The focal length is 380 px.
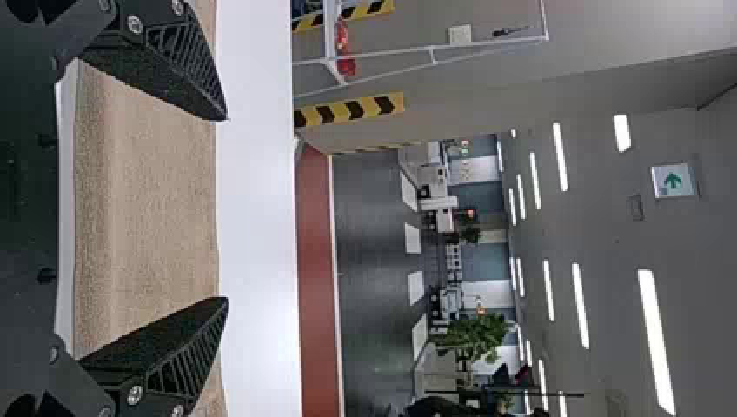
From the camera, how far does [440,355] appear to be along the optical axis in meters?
8.445

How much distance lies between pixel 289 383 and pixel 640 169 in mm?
3911

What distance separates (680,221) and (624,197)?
101.3 centimetres

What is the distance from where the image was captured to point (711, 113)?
2.426 meters

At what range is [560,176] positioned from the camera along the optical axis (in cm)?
625.5

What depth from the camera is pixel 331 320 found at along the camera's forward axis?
3.064 meters

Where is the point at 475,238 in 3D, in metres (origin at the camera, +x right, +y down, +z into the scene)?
(2.482, 0.785, 9.254)

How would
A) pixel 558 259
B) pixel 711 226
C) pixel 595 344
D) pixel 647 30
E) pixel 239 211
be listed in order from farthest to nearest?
1. pixel 558 259
2. pixel 595 344
3. pixel 711 226
4. pixel 647 30
5. pixel 239 211

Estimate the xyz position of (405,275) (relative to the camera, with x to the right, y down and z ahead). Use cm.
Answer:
(54.0, 116.6, 643.1)

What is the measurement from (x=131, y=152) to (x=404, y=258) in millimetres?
6265

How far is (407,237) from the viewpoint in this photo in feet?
22.867

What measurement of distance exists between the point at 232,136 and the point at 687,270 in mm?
3537

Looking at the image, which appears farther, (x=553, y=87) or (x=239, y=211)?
(x=553, y=87)

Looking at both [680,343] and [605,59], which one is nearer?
[605,59]

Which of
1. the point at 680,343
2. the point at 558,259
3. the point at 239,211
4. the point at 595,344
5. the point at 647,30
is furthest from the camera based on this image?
the point at 558,259

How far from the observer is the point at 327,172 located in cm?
330.8

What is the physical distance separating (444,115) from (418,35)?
0.509m

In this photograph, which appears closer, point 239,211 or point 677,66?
point 239,211

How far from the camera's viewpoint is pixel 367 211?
450.6 cm

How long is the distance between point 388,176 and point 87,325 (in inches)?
222.85

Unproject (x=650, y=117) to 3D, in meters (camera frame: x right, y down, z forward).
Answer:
(2.350, -0.762, 3.174)

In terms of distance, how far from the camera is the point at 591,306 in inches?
206.53

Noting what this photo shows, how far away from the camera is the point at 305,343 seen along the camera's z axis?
2599 millimetres
